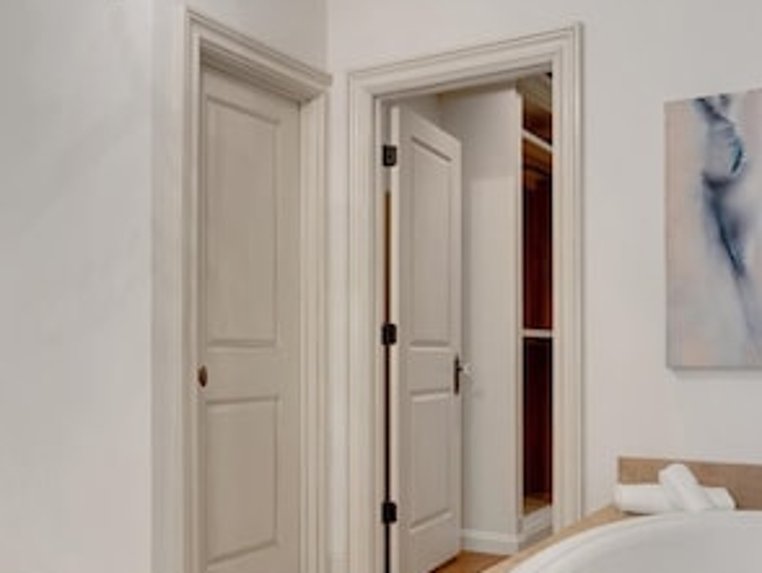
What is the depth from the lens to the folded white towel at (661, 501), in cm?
248.2
